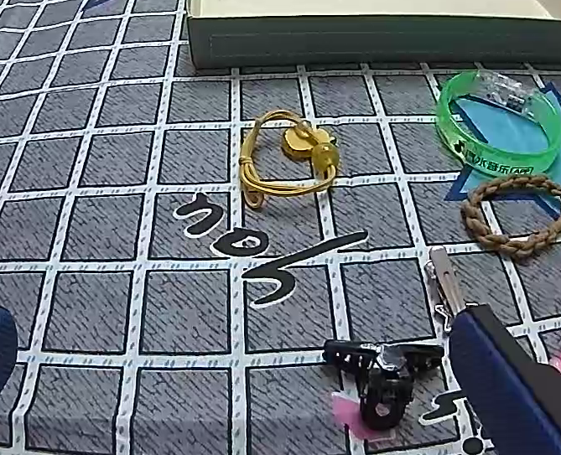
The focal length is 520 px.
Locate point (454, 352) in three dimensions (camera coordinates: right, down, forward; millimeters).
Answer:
(39, 28, 109)

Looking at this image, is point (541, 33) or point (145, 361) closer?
point (145, 361)

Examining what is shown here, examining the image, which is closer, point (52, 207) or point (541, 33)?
point (52, 207)

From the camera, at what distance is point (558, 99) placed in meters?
0.288

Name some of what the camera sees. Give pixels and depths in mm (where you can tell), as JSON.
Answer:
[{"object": "yellow cord bracelet", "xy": [288, 160]}, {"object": "green bangle", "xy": [498, 126]}, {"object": "braided brown bracelet", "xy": [517, 214]}, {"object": "worktop", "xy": [73, 121], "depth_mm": 266}, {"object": "shallow teal box", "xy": [383, 41], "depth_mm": 290}]

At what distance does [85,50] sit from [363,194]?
0.210 meters

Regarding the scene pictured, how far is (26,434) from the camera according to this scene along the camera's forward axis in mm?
160

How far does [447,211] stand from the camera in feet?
0.761

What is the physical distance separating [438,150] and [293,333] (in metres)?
0.128

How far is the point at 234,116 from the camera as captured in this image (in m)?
0.271

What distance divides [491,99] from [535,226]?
0.095 metres

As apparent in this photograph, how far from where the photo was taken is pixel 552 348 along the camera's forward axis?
0.187 meters

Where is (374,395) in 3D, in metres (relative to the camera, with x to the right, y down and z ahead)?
(0.032, 0.056, 0.165)

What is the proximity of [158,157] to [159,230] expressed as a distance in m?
0.045

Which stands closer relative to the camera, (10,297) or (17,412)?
(17,412)

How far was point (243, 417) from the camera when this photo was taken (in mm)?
172

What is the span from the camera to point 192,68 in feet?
0.977

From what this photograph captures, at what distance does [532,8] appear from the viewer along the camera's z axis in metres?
0.364
